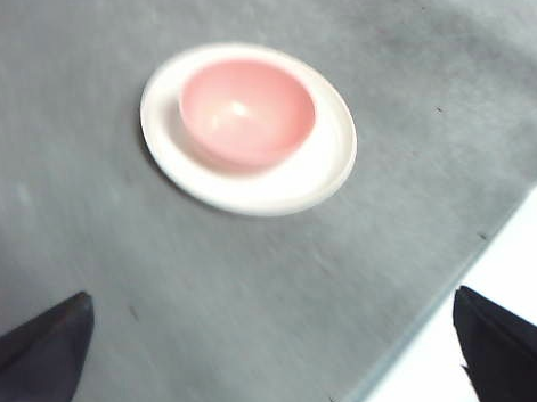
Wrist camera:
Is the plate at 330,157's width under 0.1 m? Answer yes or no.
no
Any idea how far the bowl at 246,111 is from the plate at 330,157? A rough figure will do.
0.09 m
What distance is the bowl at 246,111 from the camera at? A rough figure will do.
0.51 m
